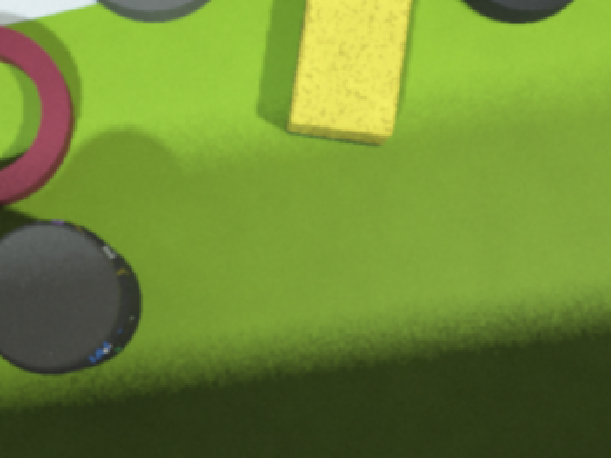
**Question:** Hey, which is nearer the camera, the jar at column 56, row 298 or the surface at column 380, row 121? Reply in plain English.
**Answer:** Should be the jar at column 56, row 298.

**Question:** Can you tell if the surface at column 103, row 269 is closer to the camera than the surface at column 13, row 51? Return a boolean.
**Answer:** true

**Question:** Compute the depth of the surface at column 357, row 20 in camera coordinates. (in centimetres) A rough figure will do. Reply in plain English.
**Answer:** Approximately 62cm.

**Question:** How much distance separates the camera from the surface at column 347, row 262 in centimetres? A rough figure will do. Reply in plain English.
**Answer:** The surface at column 347, row 262 sits about 64cm away.

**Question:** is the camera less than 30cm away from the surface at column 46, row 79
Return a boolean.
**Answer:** false

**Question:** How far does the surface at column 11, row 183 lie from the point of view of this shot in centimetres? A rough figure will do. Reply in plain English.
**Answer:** Roughly 61cm from the viewpoint.

